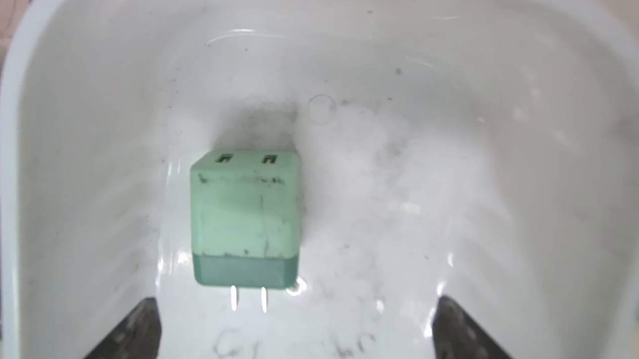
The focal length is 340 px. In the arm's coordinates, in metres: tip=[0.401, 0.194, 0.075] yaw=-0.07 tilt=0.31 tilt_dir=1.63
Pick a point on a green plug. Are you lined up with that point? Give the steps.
Green plug: pixel (245, 184)
Where the gripper would land: (307, 233)
Gap right in the picture ~ -0.022 m
Gap up in the picture ~ 0.031 m
Picture right, in the arm's axes = (cos(yaw), sin(yaw)) = (cos(-0.07), sin(-0.07)) = (0.998, -0.070)
Picture up, in the arm's axes = (-sin(yaw), cos(yaw)) = (0.070, 0.998)
Move = gap right * picture right + gap up * picture up = -0.022 * (0.998, -0.070) + 0.031 * (0.070, 0.998) = (-0.020, 0.032) m
New position = tip + move = (0.401, 0.194) + (-0.020, 0.032) = (0.381, 0.226) m
Length of the move = sqrt((-0.020)**2 + 0.032**2) = 0.038 m
Lined up (within 0.02 m)? 0.038 >= 0.02, so no
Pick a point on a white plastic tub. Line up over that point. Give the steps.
White plastic tub: pixel (465, 99)
Where the gripper would land: (307, 233)
Gap right in the picture ~ 0.064 m
Gap up in the picture ~ 0.058 m
Picture right, in the arm's axes = (cos(yaw), sin(yaw)) = (cos(-0.07), sin(-0.07)) = (0.998, -0.070)
Picture up, in the arm's axes = (-sin(yaw), cos(yaw)) = (0.070, 0.998)
Move = gap right * picture right + gap up * picture up = 0.064 * (0.998, -0.070) + 0.058 * (0.070, 0.998) = (0.068, 0.053) m
New position = tip + move = (0.401, 0.194) + (0.068, 0.053) = (0.469, 0.247) m
Length of the move = sqrt(0.068**2 + 0.053**2) = 0.086 m
Lined up already (within 0.02 m)? 0.086 >= 0.02, so no
